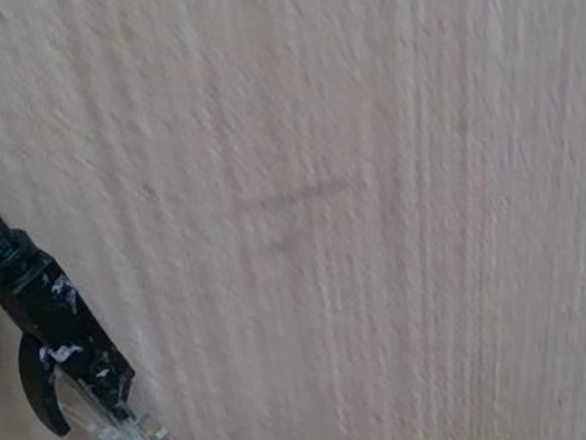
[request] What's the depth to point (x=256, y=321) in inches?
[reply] 5.9 inches.
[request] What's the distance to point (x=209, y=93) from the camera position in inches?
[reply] 5.0 inches.
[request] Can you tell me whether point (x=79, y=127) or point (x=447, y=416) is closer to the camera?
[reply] Point (x=79, y=127).
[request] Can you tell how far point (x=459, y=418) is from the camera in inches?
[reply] 7.6 inches.
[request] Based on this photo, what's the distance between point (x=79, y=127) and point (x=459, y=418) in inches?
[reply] 4.4 inches.
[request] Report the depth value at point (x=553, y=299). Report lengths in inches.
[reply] 7.6 inches.
